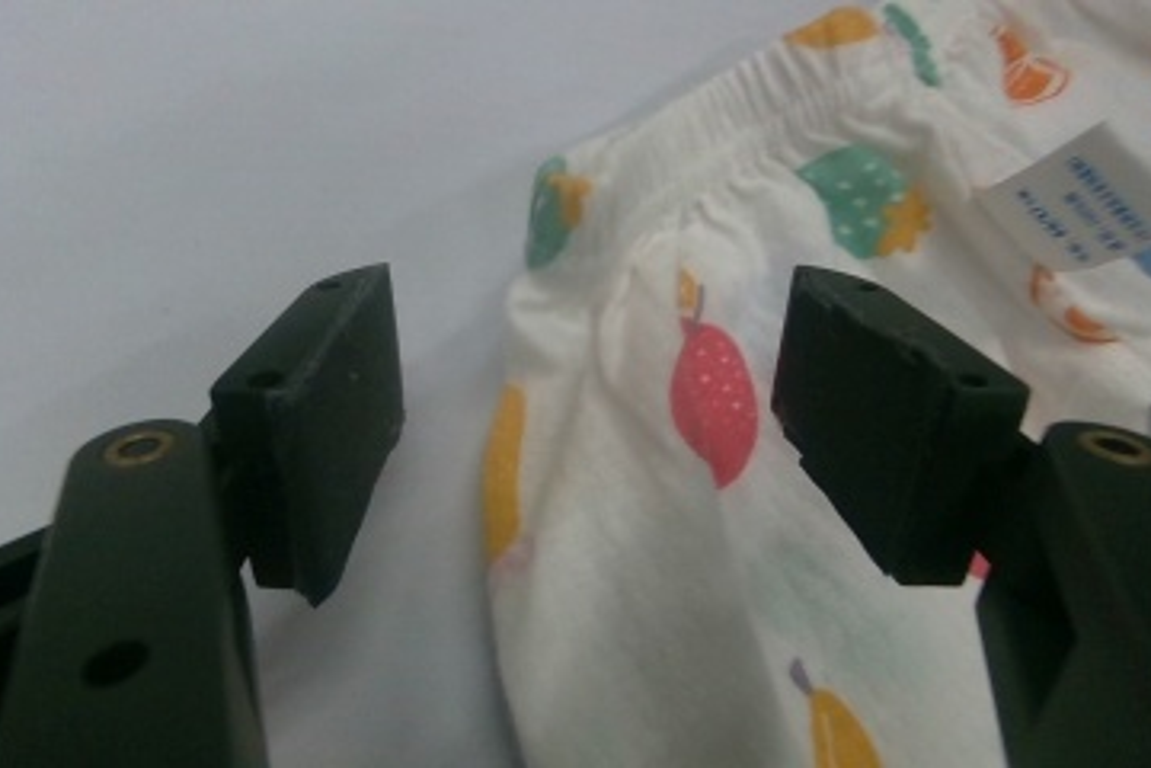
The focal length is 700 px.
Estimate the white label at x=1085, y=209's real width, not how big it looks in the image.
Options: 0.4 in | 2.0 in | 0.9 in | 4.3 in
0.9 in
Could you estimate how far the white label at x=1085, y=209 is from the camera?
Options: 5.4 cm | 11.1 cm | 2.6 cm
11.1 cm
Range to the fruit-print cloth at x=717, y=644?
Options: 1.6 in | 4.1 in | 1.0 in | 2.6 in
4.1 in
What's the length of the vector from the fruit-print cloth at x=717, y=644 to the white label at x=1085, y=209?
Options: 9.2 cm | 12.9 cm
9.2 cm
